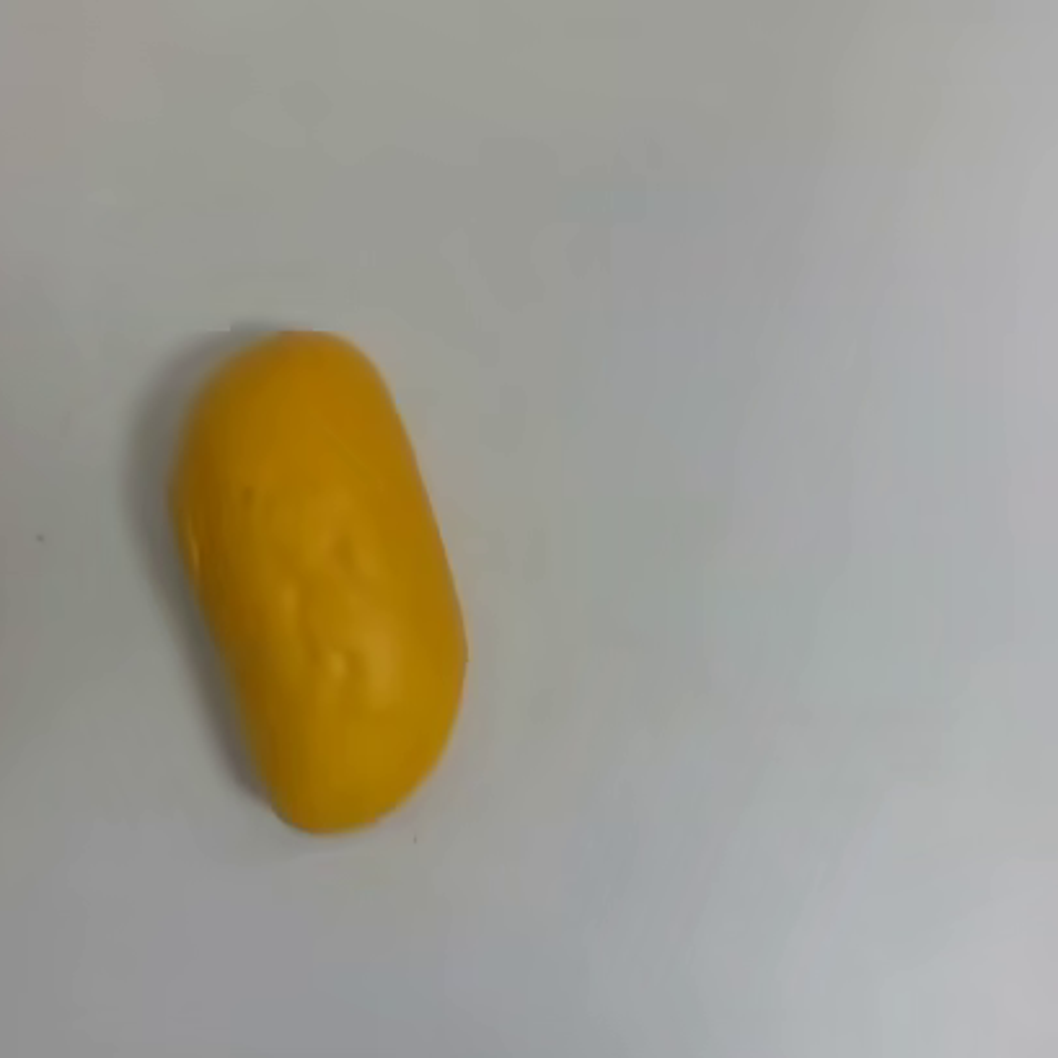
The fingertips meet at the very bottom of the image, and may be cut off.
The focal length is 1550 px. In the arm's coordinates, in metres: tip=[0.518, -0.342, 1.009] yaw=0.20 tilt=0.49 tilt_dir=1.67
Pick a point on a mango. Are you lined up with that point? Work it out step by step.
Mango: pixel (319, 575)
Going straight down, the gripper lands at: (515, 857)
Error right in the picture ≈ -0.046 m
Error up in the picture ≈ 0.066 m
Picture right, in the arm's axes = (cos(yaw), sin(yaw)) = (cos(0.20), sin(0.20)) = (0.980, 0.199)
Picture up, in the arm's axes = (-sin(yaw), cos(yaw)) = (-0.199, 0.980)
Move = error right × picture right + error up × picture up = -0.046 × (0.980, 0.199) + 0.066 × (-0.199, 0.980) = (-0.058, 0.056) m
Goal = tip + move = (0.518, -0.342) + (-0.058, 0.056) = (0.460, -0.286) m
Distance to move = √((-0.058)² + 0.056²) = 0.081 m
Lined up (within 0.02 m)? 0.081 ≥ 0.02, so no
